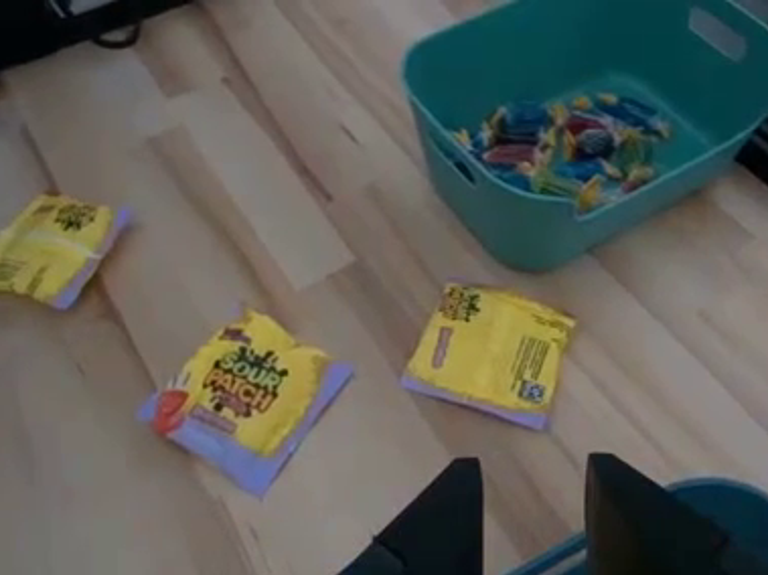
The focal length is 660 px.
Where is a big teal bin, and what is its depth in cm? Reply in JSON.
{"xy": [542, 49], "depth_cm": 42.6}
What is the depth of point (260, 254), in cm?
40.2
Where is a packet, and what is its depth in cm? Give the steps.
Location: (240, 405)
Edges: (201, 453), (288, 334)
Size in the image = √((288 − 201)² + (453 − 334)²) = 147 px
True size ≈ 7.7 cm
Depth = focal length × true size / size in the image = 660 × 7.7 / 147 = 34.6 cm
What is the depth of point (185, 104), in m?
0.470
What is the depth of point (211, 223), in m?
0.414
